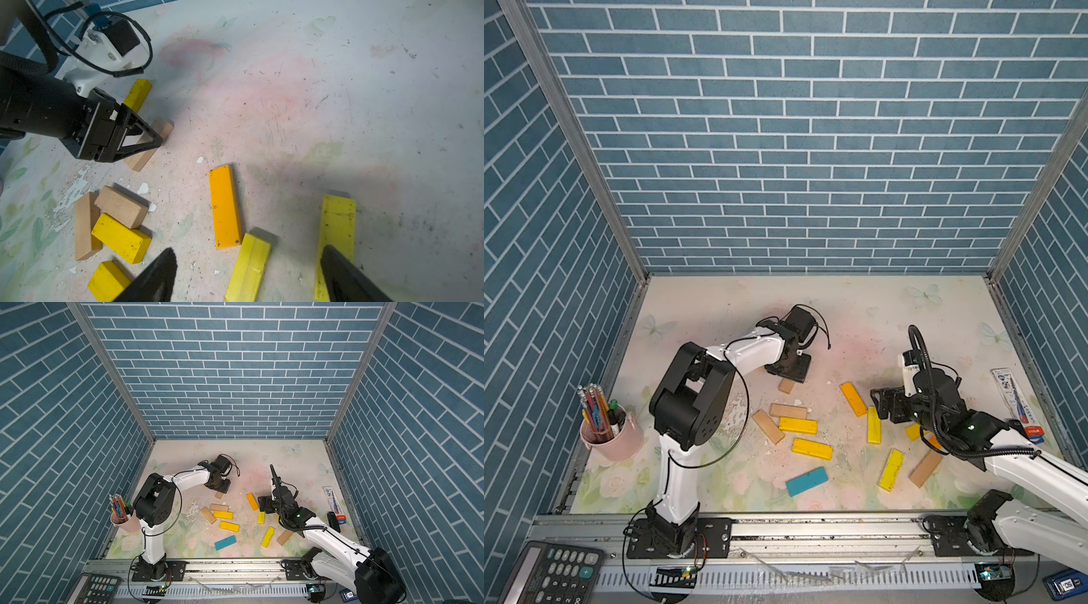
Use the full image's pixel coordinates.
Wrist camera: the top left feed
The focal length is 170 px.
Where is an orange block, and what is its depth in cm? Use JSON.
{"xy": [225, 207], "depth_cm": 20.3}
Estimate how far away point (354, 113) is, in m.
0.215
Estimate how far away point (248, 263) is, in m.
0.175
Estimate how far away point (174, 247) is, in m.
0.218
